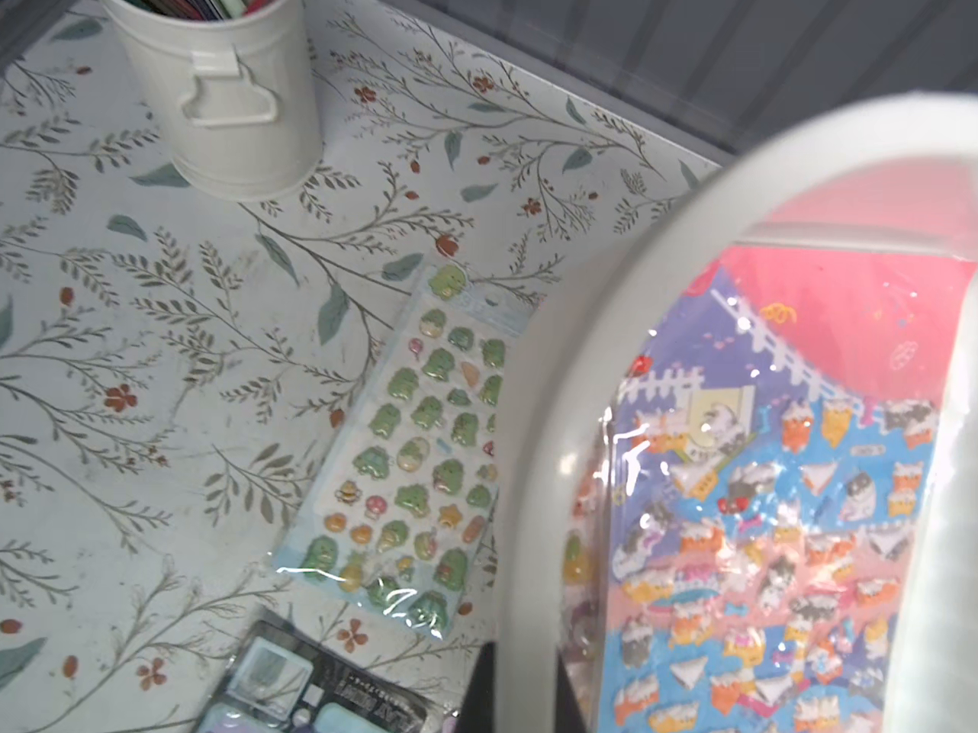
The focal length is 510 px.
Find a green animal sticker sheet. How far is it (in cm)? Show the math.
Position in the image: (391, 522)
Endpoints: (355, 604), (510, 294)
Span in the image = sqrt((510 - 355)^2 + (604 - 294)^2) = 347 px
True span ≈ 19.6 cm
Depth = focal length * true span / span in the image = 510 * 19.6 / 347 = 28.8 cm
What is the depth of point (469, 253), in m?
0.349
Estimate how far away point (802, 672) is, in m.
0.130
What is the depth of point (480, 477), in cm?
29.9
